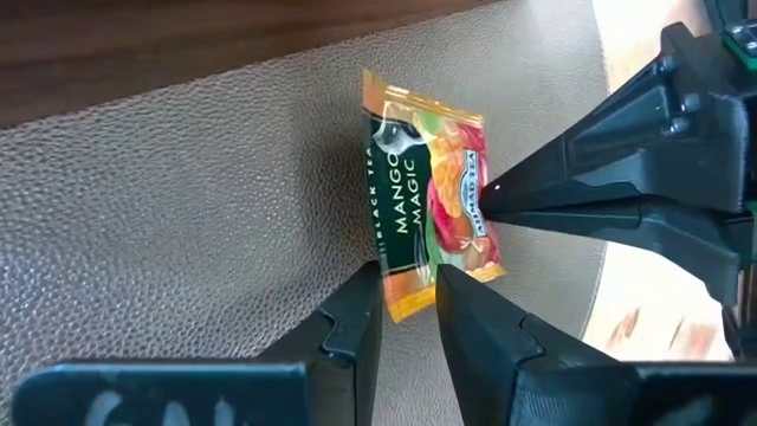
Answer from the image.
Lining my fingers up with the orange mango tea packet located at 432,191 takes a sideways move of 6 mm right.
To be level with the orange mango tea packet located at 432,191, the gripper must still advance 23 mm.
